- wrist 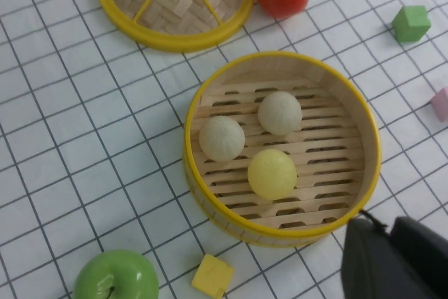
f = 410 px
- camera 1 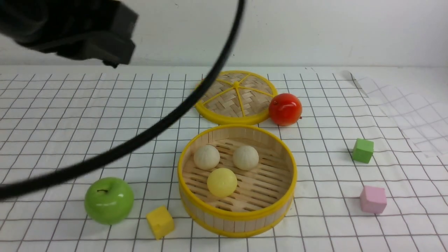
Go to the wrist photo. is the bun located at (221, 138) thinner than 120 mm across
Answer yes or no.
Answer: yes
